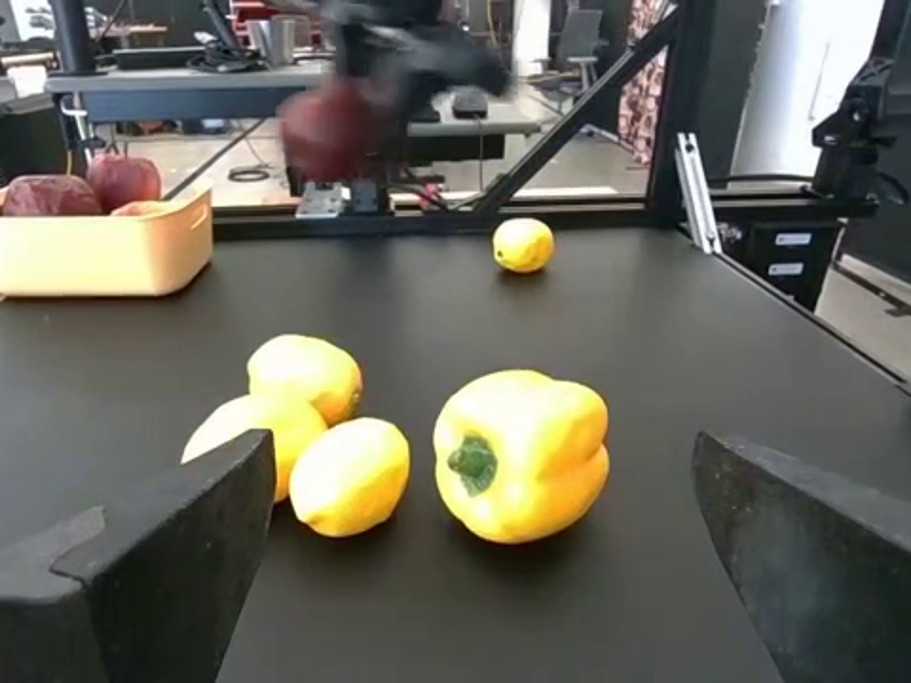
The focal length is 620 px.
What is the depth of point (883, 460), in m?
0.362
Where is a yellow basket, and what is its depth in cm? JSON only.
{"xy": [78, 255], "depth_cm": 53.5}
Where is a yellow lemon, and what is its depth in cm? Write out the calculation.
Position in the image: (353, 465)
Opposite edges: (291, 477), (407, 477)
Span in pixels = 407 - 291 = 116 px
Physical span: about 5.6 cm
Depth = focal length * physical span / span in pixels = 620 * 5.6 / 116 = 29.9 cm
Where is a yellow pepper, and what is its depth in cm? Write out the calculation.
Position in the image: (522, 425)
Opposite edges: (517, 370), (524, 541)
Span in pixels = sqrt((524 - 517)^2 + (541 - 370)^2) = 171 px
Physical span: about 8.4 cm
Depth = focal length * physical span / span in pixels = 620 * 8.4 / 171 = 30.5 cm
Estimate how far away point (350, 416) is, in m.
0.376
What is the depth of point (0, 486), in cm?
34.2
